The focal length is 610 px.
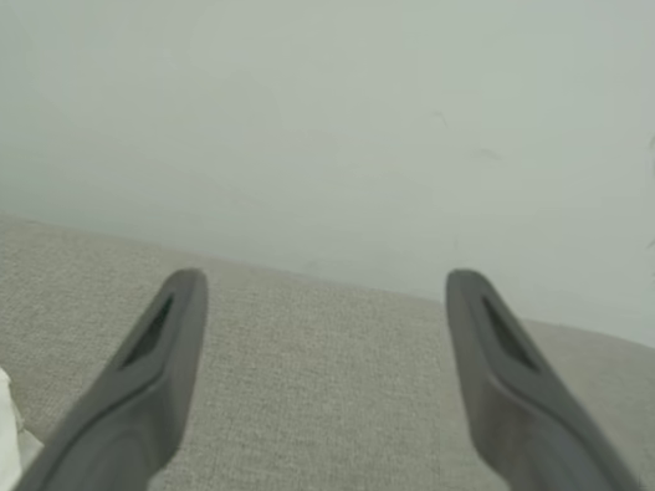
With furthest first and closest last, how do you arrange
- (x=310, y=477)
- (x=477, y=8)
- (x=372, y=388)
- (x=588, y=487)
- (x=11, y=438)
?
1. (x=477, y=8)
2. (x=372, y=388)
3. (x=310, y=477)
4. (x=11, y=438)
5. (x=588, y=487)

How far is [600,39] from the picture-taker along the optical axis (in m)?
0.53

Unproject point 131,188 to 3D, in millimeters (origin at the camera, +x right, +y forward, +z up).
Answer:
(-203, 623, 59)

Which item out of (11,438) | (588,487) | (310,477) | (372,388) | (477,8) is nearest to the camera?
(588,487)

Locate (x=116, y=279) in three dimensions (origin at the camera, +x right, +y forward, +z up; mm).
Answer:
(-134, 381, -21)

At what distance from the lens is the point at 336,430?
29.3 centimetres

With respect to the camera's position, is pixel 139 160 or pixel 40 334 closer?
pixel 40 334

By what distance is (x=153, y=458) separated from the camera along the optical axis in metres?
0.08

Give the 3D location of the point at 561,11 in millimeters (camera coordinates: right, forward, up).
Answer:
(202, 527, 202)

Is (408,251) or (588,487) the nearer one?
(588,487)

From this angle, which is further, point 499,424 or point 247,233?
point 247,233

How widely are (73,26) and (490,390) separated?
1.918ft

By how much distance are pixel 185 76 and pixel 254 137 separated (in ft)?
0.28

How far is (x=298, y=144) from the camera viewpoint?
0.59 meters

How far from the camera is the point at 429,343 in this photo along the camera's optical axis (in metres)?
0.39

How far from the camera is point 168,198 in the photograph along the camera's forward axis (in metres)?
0.63

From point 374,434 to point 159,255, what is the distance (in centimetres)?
21.4

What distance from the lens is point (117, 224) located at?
0.64 metres

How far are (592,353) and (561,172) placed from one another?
0.22 meters

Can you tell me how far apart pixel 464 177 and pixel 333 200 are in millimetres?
131

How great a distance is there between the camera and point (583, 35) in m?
0.53

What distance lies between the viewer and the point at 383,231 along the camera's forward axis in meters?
0.63

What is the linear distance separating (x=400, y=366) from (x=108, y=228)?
1.342ft
